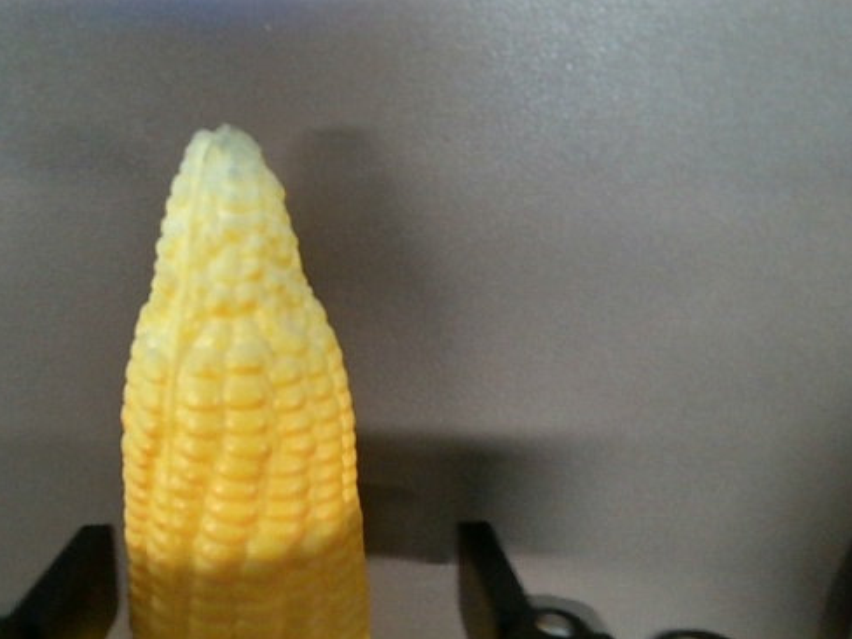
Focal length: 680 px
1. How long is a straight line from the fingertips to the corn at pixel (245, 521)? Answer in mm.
56 mm.
